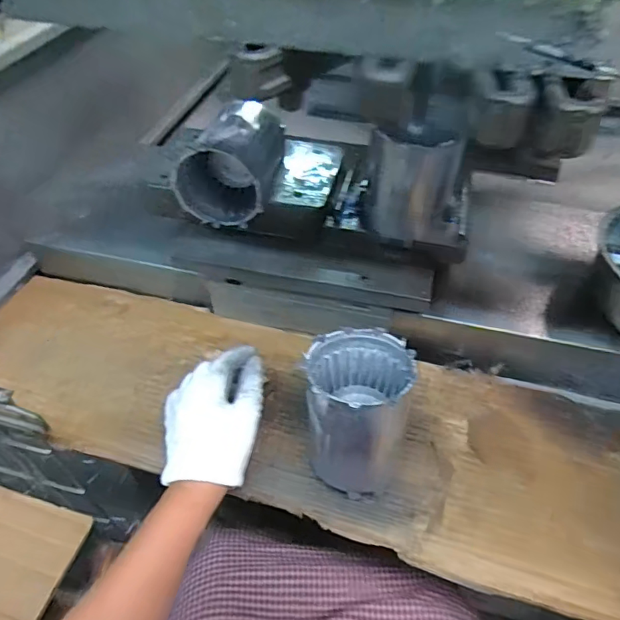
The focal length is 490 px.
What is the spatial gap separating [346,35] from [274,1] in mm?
44

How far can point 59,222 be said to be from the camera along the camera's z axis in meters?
0.637

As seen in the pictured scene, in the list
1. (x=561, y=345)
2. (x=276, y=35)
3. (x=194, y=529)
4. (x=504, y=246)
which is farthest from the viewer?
(x=504, y=246)

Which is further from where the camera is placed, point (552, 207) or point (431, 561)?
point (552, 207)

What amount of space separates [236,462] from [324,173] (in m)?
0.327

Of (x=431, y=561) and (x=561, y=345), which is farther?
(x=561, y=345)

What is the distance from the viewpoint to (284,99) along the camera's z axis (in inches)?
13.55

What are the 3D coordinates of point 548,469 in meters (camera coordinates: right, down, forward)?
(0.228, 0.153, 0.472)

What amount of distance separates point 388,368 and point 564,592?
0.754 ft

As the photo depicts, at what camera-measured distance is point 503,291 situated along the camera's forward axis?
0.568 m

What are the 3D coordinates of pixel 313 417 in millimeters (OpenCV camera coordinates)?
(3, 92, 423)

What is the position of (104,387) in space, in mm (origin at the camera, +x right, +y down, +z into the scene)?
(-219, 83, 527)

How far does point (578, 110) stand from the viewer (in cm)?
24.7

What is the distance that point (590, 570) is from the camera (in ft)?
1.368

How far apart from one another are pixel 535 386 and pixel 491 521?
0.168m

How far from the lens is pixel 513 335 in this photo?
0.550 metres

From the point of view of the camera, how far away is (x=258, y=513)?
27.79 inches

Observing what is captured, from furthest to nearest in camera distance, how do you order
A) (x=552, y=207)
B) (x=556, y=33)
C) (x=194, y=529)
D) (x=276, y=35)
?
(x=552, y=207) > (x=194, y=529) > (x=276, y=35) > (x=556, y=33)

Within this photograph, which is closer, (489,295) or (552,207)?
(489,295)

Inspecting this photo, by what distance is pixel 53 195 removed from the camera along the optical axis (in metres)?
0.700

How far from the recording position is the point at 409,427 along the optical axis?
1.657 feet

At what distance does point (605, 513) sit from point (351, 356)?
270mm

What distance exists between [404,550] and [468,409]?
0.162m
